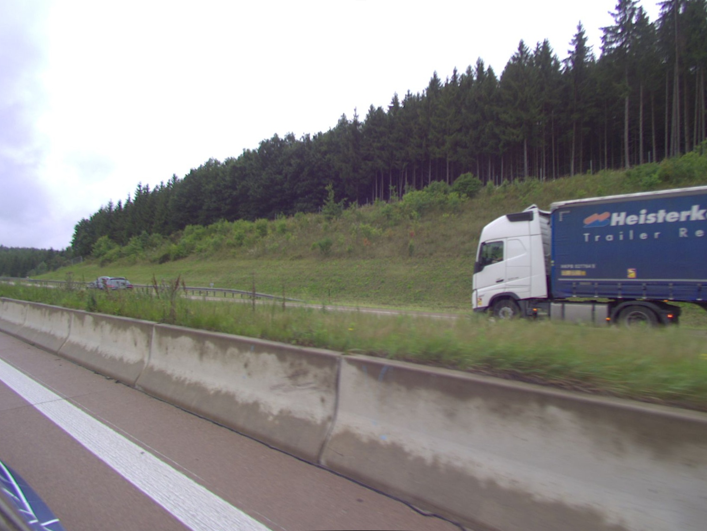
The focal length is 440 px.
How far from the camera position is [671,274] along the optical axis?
1143 centimetres

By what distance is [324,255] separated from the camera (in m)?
47.6

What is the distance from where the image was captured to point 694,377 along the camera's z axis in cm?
213

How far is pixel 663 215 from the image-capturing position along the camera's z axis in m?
11.6

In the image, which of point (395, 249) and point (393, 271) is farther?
point (395, 249)

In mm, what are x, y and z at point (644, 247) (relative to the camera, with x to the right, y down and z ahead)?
(7961, -474, 11917)

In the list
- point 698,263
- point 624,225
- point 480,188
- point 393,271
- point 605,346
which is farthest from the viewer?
point 480,188

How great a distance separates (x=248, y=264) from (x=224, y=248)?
621 inches

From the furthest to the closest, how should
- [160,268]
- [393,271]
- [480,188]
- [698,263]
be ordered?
1. [160,268]
2. [480,188]
3. [393,271]
4. [698,263]

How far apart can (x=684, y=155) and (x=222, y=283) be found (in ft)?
149

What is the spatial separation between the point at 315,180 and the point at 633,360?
75.3m

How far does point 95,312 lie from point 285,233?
54.5 metres

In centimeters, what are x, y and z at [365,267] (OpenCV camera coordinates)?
(109, 19, 3998)

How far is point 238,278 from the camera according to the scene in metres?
50.6

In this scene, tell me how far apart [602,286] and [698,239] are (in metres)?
2.53

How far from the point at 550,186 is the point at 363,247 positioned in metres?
19.3

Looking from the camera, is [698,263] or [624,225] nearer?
[698,263]

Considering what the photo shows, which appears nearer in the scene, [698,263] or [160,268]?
[698,263]

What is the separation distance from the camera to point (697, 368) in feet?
7.29

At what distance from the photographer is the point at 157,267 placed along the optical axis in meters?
73.5

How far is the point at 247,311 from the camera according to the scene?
7051mm

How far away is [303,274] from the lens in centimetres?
4365

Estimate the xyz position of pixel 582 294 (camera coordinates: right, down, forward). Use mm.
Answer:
(6785, 834, 12950)
